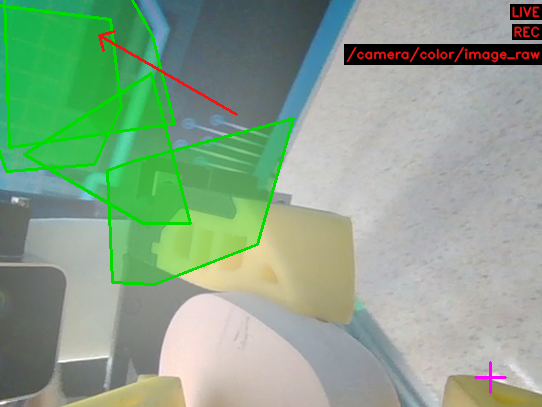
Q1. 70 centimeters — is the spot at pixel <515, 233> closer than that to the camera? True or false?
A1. true

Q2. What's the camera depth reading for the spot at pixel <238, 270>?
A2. approx. 11.8 centimeters

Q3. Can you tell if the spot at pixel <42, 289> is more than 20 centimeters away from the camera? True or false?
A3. false

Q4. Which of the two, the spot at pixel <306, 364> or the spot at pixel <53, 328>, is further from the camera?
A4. the spot at pixel <53, 328>

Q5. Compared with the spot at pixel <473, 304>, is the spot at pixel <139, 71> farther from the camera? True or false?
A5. true

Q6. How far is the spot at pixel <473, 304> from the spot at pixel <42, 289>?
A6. approx. 35.6 centimeters

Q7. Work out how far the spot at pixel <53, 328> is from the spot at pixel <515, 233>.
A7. approx. 35.4 centimeters

